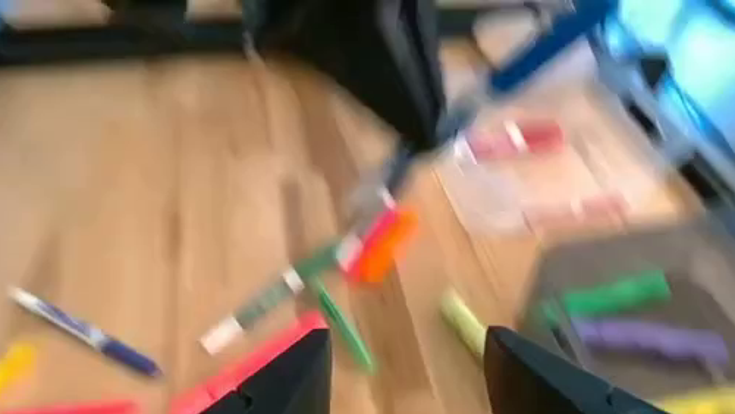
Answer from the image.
distance gripper fingertips→the smooth cylindrical purple marker at pixel (x=684, y=344)?
Answer:
0.326m
